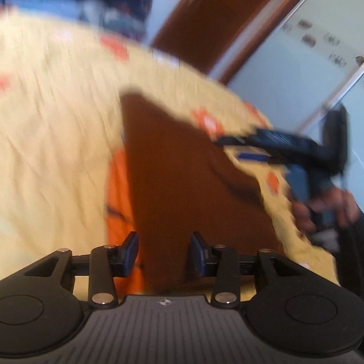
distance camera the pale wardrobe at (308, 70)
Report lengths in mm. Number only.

952

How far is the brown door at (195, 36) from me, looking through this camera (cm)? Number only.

202.4

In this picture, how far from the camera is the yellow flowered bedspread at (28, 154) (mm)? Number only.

169

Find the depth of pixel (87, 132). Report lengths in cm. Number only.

23.3

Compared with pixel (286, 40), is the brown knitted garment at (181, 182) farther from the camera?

No.

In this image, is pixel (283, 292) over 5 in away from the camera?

No.

